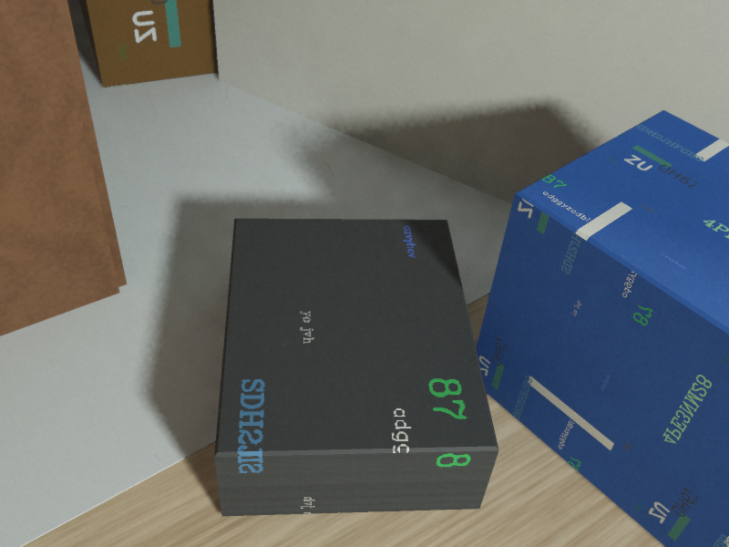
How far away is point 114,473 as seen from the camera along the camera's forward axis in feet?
0.69

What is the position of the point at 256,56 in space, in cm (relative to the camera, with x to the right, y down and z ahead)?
(-4.8, -9.7, 34.2)

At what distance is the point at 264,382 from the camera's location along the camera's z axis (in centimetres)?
20.0

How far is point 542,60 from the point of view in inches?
10.54

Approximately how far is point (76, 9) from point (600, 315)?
34.0 cm

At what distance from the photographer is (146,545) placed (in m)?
0.20

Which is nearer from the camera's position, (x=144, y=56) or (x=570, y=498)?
(x=570, y=498)

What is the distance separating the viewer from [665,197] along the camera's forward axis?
0.638 ft

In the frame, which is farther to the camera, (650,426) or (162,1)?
(162,1)

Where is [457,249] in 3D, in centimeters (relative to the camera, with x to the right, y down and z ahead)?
(3.5, -0.9, 28.9)

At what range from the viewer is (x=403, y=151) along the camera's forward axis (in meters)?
0.33

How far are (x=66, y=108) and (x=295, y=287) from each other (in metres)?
0.08

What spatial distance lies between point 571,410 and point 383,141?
15.9cm

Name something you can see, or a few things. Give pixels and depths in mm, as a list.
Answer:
- box (349, 372): 204 mm

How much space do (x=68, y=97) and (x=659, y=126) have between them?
16.5 centimetres

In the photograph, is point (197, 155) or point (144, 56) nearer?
point (197, 155)

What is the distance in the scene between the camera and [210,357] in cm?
24.3

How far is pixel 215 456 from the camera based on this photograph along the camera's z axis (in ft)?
0.60
